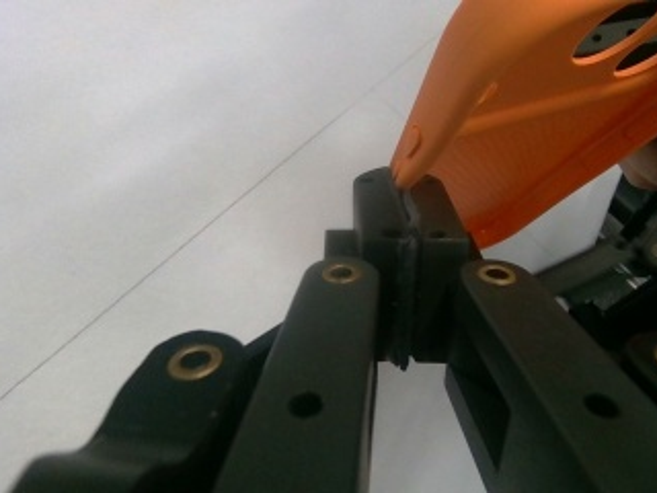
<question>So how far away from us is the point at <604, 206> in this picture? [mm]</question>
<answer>The point at <604, 206> sits about 347 mm away.</answer>
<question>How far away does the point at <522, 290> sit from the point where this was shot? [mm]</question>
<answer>74 mm, roughly.</answer>
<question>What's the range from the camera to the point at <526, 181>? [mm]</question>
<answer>About 165 mm from the camera.</answer>
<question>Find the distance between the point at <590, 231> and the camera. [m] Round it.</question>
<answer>Roughly 0.33 m.</answer>
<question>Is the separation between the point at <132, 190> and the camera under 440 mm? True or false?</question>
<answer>true</answer>
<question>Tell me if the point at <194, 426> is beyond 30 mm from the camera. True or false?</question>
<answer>true</answer>
